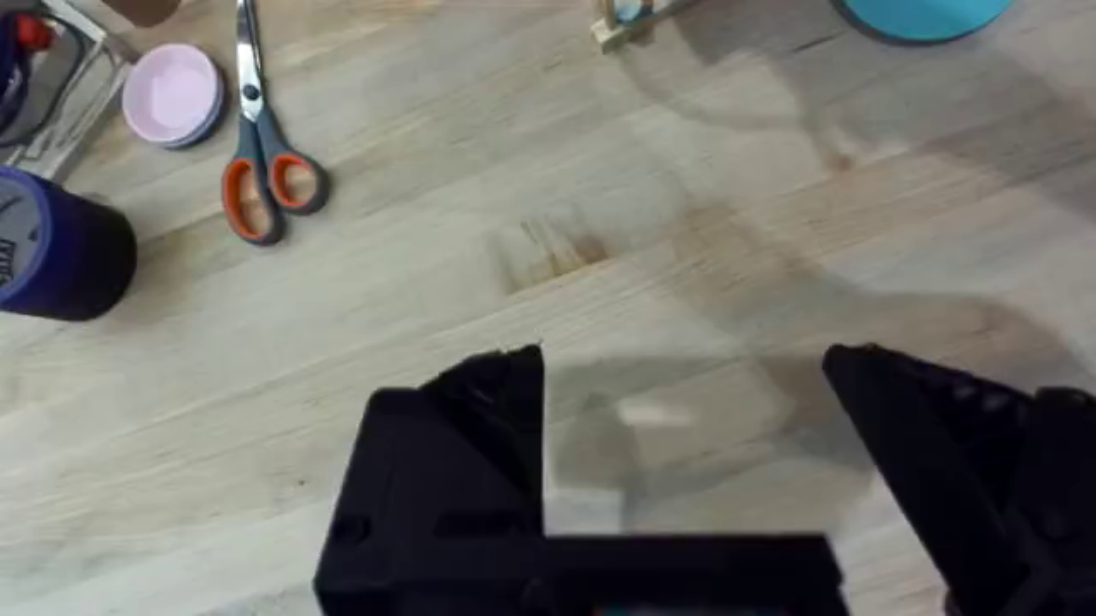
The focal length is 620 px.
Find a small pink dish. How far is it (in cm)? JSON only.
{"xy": [173, 93], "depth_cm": 48.0}
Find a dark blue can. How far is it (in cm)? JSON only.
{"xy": [60, 248], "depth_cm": 41.3}
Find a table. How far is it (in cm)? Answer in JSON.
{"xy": [685, 257], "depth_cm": 40.6}
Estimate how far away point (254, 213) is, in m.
0.462
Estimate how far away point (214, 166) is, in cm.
47.7
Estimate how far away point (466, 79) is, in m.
0.452
